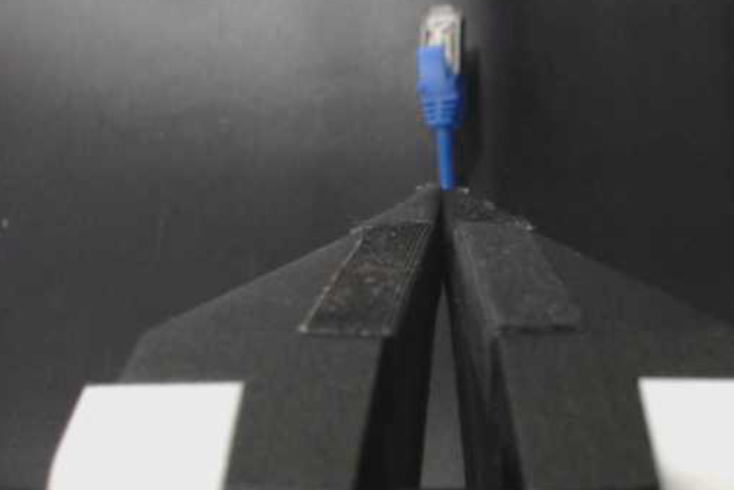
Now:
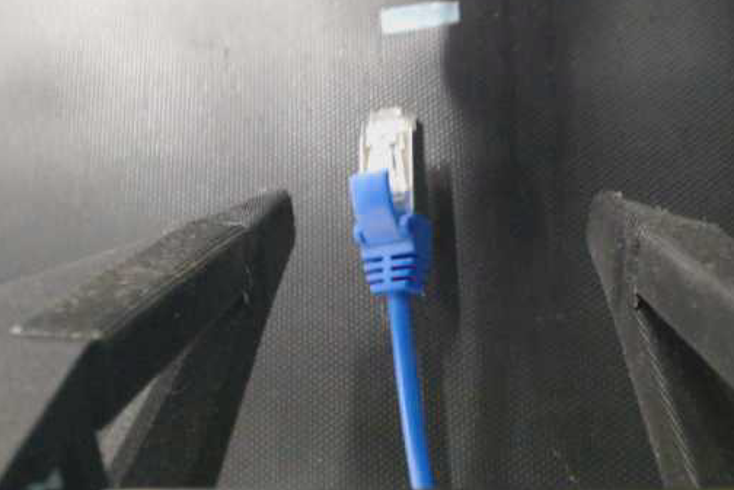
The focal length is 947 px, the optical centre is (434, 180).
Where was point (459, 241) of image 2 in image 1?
[483, 97]
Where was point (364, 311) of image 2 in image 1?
[417, 139]
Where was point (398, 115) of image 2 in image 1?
[449, 11]
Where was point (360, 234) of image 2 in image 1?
[422, 87]
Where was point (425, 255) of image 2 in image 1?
[462, 103]
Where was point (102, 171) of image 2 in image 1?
[241, 34]
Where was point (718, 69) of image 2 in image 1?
out of view
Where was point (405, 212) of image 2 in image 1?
[452, 73]
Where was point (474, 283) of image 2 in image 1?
[491, 125]
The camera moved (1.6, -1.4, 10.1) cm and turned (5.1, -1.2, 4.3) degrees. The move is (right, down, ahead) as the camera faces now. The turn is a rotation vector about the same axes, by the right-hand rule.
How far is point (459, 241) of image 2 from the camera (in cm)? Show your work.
In image 1: (483, 97)
Lens distortion: small
Corrected for the turn = (483, 97) rotated by (-5.1, 1.2, -4.3) degrees = (499, 177)
Shift in y = 177 - 241 = -64 px
Pixels from centre = 177 - 180 = -3 px
Depth = (focal length · move down - pixels from centre · move ahead) / shift = (947 · (-1.4) - (-3) · 10.1) / (-64) = (-1325.8 - (-30.3)) / (-64) = -1295.5 / (-64) = 20.2 cm
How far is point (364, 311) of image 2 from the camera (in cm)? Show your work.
In image 1: (417, 139)
Lens distortion: small
Corrected for the turn = (417, 139) rotated by (-5.1, 1.2, -4.3) degrees = (437, 224)
Shift in y = 224 - 311 = -87 px
Pixels from centre = 224 - 180 = 44 px
Depth = (focal length · move down - pixels from centre · move ahead) / shift = (947 · (-1.4) - 44 · 10.1) / (-87) = (-1325.8 - 444.4) / (-87) = -1770.2 / (-87) = 20.3 cm
